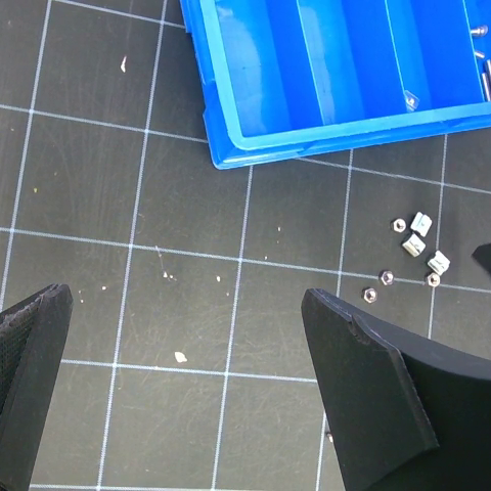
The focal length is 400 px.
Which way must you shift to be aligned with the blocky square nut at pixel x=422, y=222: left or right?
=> right
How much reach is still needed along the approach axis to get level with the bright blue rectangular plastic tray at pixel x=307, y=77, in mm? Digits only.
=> 254
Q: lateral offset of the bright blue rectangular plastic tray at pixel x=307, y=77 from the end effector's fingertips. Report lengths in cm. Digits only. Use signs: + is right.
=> +10.3
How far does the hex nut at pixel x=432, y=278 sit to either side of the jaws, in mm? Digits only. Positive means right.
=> +254
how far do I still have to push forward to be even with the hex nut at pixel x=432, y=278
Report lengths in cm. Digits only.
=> 15.9
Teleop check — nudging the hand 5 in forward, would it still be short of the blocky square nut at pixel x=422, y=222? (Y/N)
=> Y
